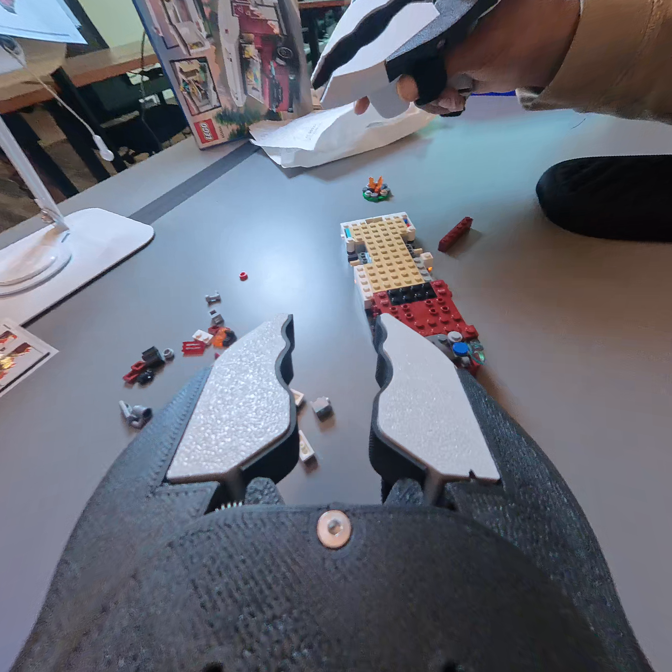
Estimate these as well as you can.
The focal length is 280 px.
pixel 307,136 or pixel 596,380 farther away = pixel 307,136
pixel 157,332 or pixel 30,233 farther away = pixel 30,233
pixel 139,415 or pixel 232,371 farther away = pixel 139,415
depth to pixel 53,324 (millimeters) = 255
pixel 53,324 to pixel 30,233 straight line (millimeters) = 218
